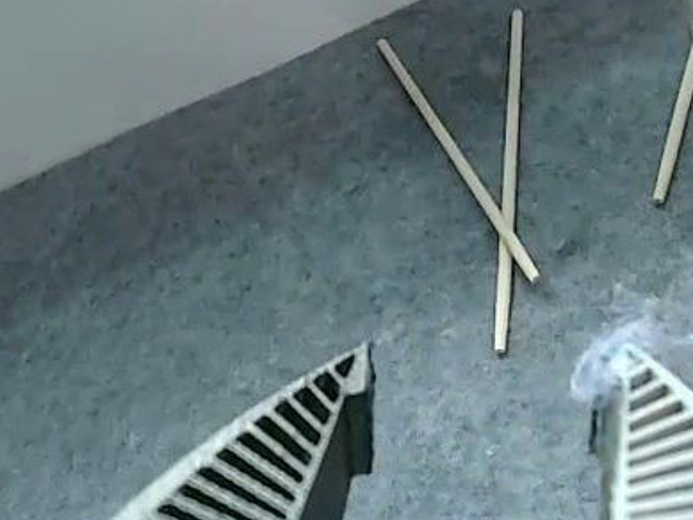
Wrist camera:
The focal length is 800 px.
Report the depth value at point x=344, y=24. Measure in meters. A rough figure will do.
Somewhere near 0.45 m.

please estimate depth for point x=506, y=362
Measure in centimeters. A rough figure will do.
Around 30 cm.

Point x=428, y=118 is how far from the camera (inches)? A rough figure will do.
15 in from the camera.

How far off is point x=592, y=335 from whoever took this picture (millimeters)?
293 mm, roughly.

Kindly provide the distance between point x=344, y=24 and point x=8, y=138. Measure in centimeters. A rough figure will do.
Close to 21 cm.

